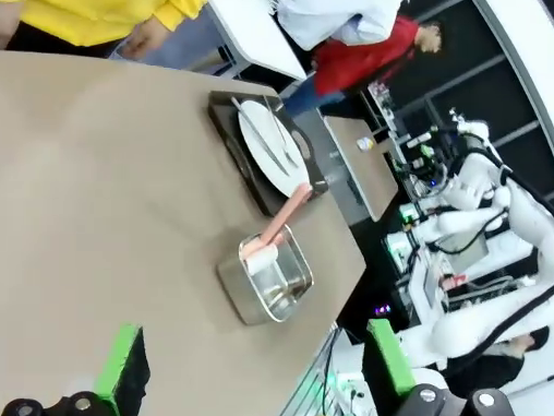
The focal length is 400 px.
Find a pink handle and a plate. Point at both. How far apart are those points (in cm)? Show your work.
Pink handle: pixel (302, 191), depth ≈ 55.1 cm
Plate: pixel (262, 117), depth ≈ 89.2 cm
Difference in the image plane ≈ 20.3 cm
Depth difference = 89.2 − 55.1 = 34.1 cm
Total distance = √(difference in the image plane² + depth difference²) = √(20.3² + 34.1²) = 39.7 cm
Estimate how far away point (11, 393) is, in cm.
26.8
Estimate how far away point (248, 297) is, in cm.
53.5
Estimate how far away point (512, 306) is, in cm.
75.4
